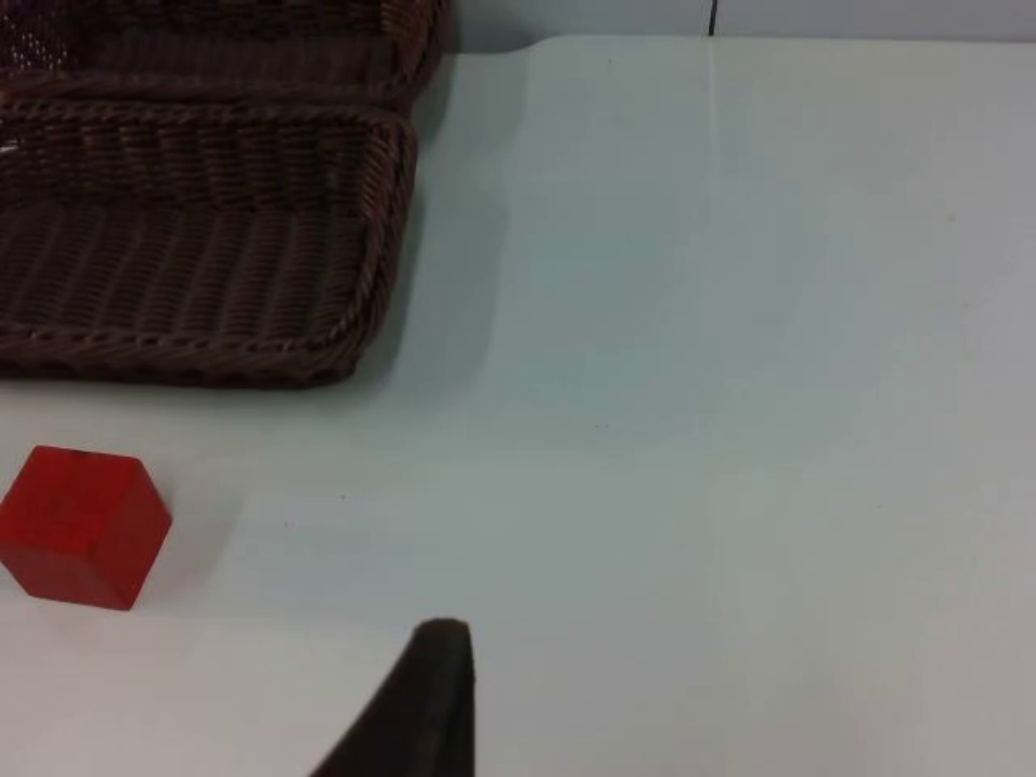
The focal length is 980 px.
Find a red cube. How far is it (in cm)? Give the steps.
Position in the image: (83, 528)
Opposite edges: (72, 603), (94, 454)
Size in pixels = √((94 − 72)² + (603 − 454)²) = 151 px
True size ≈ 6.6 cm
Distance = focal length × true size / size in pixels = 980 × 6.6 / 151 = 42.8 cm
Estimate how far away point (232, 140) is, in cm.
56.7
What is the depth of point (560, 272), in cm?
56.3
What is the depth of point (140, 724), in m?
0.400
